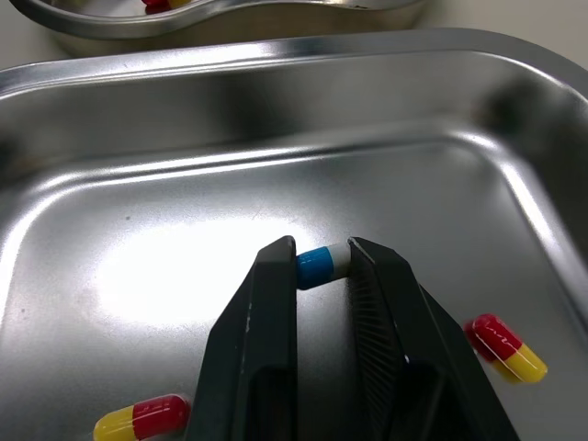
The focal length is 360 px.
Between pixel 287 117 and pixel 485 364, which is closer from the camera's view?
pixel 485 364

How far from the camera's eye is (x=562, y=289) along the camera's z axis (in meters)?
0.101

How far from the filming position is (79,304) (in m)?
0.098

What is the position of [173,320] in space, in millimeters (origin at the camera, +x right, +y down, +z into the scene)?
(-33, 26, 97)

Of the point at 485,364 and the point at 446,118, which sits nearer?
the point at 485,364

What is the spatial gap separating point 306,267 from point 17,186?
9.1 centimetres

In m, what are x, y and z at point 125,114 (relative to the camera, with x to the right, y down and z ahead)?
(-0.052, -0.033, 0.109)

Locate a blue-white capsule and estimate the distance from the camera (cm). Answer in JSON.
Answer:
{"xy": [317, 268], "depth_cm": 9.7}

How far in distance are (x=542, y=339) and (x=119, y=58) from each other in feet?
0.476

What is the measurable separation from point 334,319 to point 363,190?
0.044 m

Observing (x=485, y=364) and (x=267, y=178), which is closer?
(x=485, y=364)

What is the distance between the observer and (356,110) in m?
0.119

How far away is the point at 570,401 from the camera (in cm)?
9.1

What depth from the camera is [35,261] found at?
0.336ft

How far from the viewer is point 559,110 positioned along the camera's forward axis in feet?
0.343

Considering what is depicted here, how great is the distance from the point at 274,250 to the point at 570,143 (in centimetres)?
9.1

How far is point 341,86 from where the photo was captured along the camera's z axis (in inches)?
4.53

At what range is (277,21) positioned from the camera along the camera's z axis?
12.9 centimetres
